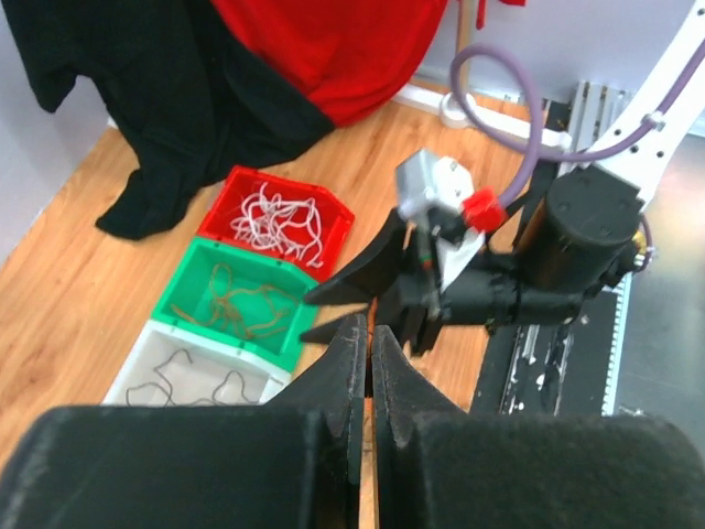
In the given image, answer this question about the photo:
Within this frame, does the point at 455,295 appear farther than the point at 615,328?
No

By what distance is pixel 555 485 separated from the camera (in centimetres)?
3.1

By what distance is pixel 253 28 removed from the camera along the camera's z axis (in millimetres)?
659

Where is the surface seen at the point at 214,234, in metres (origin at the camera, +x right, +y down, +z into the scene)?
(-0.183, -0.040, 0.637)

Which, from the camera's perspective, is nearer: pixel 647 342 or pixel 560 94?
pixel 647 342

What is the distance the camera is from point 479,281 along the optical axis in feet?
1.078

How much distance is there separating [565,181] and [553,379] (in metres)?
0.385

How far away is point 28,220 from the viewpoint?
2.430ft

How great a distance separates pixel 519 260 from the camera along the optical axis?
32.5cm

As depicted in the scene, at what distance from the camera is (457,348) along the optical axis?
2.043ft

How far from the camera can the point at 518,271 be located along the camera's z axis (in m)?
0.330

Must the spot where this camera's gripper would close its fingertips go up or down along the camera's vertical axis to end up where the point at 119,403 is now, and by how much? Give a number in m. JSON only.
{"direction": "down", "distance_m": 0.136}

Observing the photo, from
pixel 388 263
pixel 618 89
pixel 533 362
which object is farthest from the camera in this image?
pixel 618 89

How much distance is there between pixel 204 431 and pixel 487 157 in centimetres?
78.1

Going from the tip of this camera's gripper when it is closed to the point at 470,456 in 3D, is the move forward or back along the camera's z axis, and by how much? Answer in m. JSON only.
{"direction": "back", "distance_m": 0.117}

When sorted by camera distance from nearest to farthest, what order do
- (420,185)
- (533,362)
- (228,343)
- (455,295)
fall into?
(420,185) < (455,295) < (228,343) < (533,362)

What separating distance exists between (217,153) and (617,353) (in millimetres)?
644

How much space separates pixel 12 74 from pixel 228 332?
1.483 ft

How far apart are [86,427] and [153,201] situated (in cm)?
71.1

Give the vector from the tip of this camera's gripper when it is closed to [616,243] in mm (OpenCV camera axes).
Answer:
(148, -32, 119)

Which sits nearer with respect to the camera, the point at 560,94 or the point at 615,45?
the point at 615,45

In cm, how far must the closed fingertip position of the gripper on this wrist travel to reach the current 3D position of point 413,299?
15.8

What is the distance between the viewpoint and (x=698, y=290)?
0.636 m

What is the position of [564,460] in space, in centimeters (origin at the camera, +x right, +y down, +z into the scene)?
(1.5, 1.3, 3.2)

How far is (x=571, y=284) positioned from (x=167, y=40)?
1.900ft

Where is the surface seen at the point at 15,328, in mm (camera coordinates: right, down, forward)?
(-467, 90, 671)

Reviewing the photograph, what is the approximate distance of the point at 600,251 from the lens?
0.895 feet
